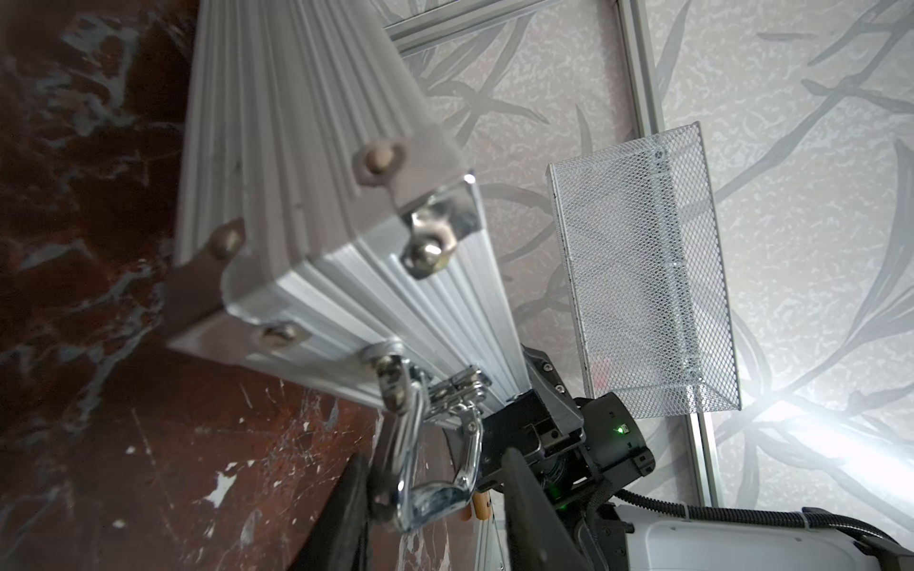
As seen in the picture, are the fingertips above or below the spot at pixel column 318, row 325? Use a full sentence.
In the picture, the fingertips are below the spot at pixel column 318, row 325.
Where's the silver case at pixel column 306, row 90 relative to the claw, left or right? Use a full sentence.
With the gripper as reference, the silver case at pixel column 306, row 90 sits to the left.
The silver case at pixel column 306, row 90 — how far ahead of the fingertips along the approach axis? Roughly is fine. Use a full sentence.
The along-axis distance from the fingertips to the silver case at pixel column 306, row 90 works out to 0.03 meters.
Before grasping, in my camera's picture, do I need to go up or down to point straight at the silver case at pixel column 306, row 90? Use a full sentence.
Judging by the wrist camera, the tool tip reaches alignment with the silver case at pixel column 306, row 90 by moving up.
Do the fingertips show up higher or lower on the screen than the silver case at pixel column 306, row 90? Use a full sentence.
In the 2D image, the fingertips appear lower than the silver case at pixel column 306, row 90.
